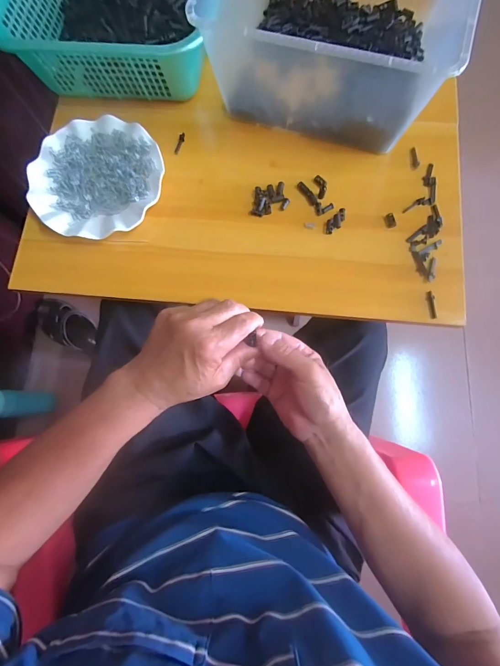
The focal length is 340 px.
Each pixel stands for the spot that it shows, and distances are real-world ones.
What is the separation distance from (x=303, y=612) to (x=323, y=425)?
0.484 ft

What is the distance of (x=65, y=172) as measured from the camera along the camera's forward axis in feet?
1.55

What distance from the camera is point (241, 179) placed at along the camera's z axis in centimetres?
47.3

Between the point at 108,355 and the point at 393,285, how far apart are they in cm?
39.2

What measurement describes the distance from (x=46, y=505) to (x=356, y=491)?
0.29 meters

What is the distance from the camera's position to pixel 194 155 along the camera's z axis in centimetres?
48.3

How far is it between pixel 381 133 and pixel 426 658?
530 mm

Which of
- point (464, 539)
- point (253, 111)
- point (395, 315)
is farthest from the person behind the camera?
point (464, 539)

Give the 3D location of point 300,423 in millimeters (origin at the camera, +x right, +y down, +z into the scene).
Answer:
(51, 92, 343)

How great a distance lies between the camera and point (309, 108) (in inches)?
19.15

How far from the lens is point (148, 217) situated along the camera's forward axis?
458 millimetres

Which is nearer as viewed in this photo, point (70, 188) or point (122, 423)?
point (122, 423)

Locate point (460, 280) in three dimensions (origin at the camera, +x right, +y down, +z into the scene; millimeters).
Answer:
(264, -66, 420)

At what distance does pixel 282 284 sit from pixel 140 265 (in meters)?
0.19

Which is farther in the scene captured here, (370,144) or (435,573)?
(370,144)

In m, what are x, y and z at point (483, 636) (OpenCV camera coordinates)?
(0.203, 0.263, 0.291)

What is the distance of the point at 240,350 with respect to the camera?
342 mm

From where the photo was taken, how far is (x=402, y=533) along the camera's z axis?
1.051 feet

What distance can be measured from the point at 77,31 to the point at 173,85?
0.21 m

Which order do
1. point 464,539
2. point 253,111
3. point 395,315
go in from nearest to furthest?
point 395,315, point 253,111, point 464,539

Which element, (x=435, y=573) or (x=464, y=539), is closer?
(x=435, y=573)

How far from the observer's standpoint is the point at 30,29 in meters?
0.48

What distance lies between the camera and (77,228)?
44.9 centimetres
